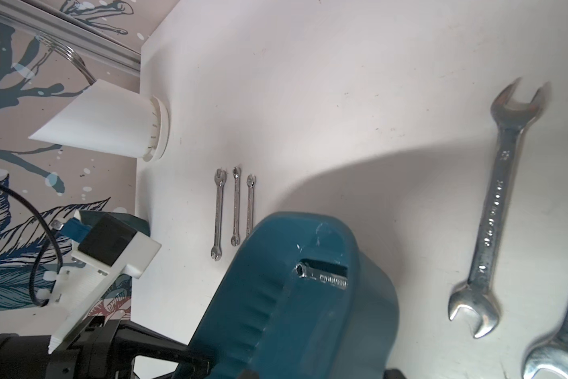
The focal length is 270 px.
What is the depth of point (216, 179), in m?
0.395
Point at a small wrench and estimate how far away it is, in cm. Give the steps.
Location: (221, 173)
Edge pixels: (215, 260), (221, 169)
Size in the image = √((221 − 215)² + (260 − 169)²) = 91 px
Physical size ≈ 12.2 cm
Distance = focal length × physical size ÷ size in the image = 270 × 12.2 ÷ 91 = 36.2 cm
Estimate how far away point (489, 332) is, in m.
0.173
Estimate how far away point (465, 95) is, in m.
0.188
